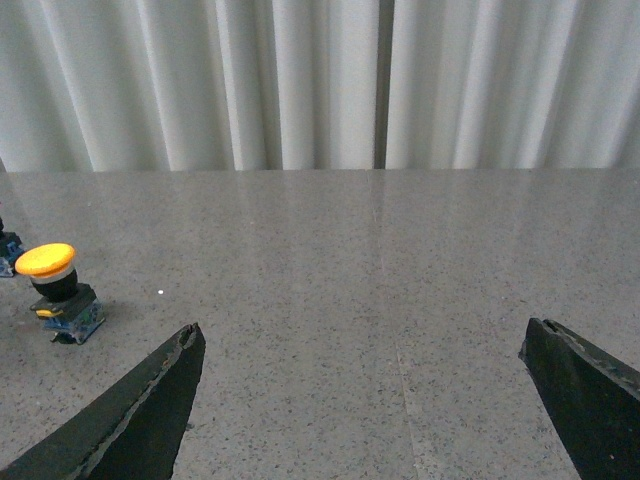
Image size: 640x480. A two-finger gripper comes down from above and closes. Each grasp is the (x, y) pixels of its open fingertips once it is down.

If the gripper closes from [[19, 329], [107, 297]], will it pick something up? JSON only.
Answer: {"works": false, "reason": "misses"}

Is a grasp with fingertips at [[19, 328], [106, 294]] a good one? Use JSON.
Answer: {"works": false, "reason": "slips"}

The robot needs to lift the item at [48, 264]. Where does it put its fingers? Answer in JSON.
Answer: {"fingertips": [[13, 306], [99, 275]]}

